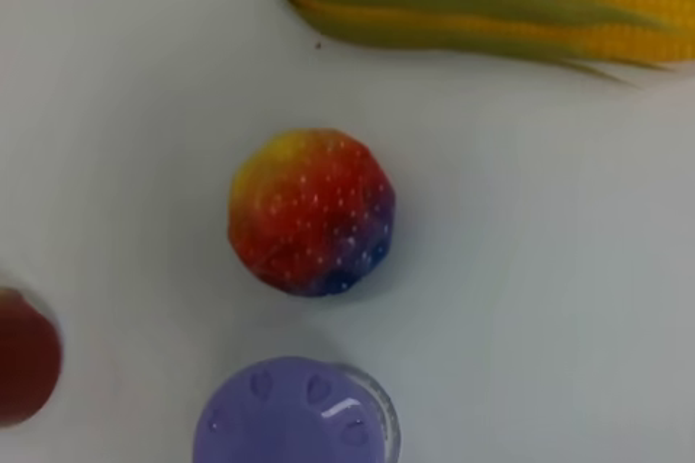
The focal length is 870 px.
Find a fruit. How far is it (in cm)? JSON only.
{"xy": [312, 212], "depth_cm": 33.6}
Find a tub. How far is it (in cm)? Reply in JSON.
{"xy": [289, 456], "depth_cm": 34.3}
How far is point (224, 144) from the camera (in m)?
0.413
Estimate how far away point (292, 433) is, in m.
0.343
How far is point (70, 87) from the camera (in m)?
0.430
